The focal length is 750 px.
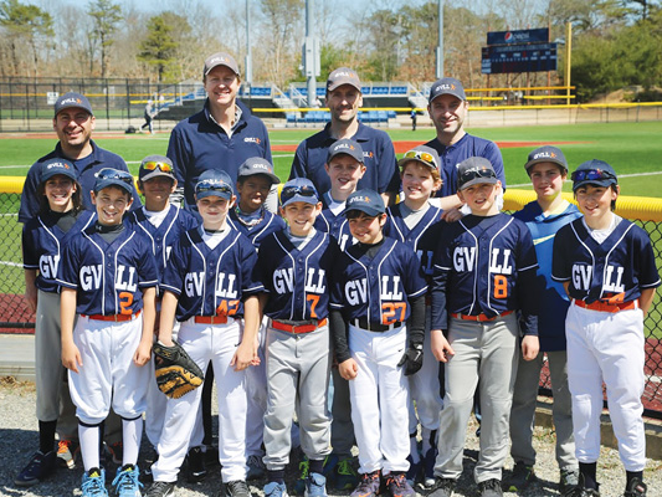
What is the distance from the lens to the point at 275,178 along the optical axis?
423 centimetres

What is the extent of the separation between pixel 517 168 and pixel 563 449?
572 inches

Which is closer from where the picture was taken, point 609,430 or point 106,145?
point 609,430

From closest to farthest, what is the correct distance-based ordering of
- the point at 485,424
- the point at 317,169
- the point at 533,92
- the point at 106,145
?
the point at 485,424, the point at 317,169, the point at 106,145, the point at 533,92

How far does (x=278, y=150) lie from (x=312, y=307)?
1903 centimetres

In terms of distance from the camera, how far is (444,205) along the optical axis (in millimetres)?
4204

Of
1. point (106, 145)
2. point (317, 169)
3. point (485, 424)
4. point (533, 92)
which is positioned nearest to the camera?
point (485, 424)

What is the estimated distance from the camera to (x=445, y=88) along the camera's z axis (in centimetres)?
434

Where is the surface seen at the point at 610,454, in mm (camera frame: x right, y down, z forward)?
(1576, 1159, 4218)

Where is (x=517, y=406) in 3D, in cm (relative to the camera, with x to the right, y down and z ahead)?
(100, 85, 402)

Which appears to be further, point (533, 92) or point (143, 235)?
point (533, 92)

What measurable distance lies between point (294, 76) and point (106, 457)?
7685 centimetres

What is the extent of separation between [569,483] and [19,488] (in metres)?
2.87

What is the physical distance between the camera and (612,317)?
3585 millimetres

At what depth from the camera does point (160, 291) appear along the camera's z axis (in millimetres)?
3957

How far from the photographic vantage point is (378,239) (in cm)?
390

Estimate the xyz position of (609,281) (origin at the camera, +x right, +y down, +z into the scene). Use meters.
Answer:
(1.34, 0.16, 3.60)

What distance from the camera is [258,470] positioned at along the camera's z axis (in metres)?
4.12

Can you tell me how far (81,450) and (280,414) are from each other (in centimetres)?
112

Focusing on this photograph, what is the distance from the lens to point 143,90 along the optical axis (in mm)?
61355

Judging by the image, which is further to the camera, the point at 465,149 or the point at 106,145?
the point at 106,145

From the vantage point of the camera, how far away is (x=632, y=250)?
3.60 metres

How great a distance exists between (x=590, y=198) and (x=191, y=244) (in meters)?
2.02
